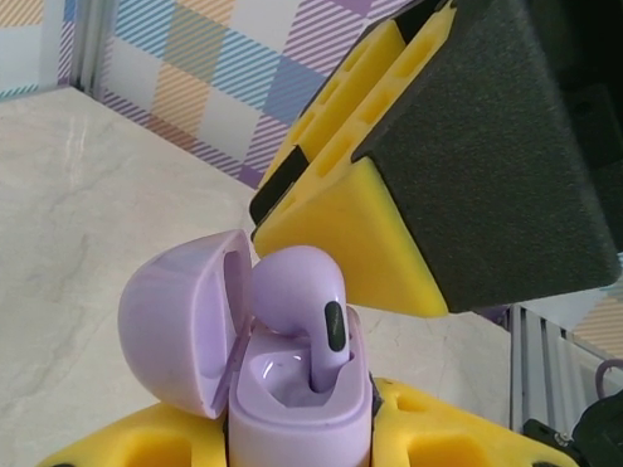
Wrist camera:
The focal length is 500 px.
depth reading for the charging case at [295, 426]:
2.4 inches.
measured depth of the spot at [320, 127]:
4.9 inches.
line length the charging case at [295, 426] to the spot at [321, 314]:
0.7 inches.
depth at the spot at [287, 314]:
3.0 inches.
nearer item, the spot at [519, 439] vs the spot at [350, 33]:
The spot at [519, 439].
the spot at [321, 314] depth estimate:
3.0 inches.
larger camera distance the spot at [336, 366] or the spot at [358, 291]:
The spot at [358, 291].
